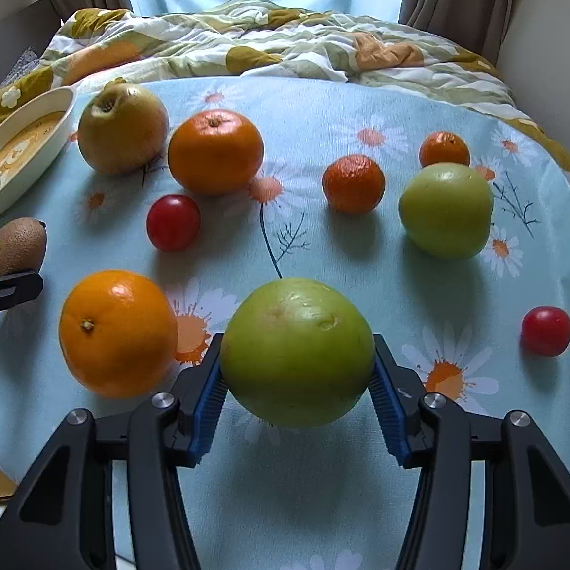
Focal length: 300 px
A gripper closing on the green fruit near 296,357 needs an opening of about 5 cm.
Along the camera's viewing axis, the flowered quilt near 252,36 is 75 cm out.
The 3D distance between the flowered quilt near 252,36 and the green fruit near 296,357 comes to 102 cm.
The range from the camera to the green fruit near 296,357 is 8 cm.
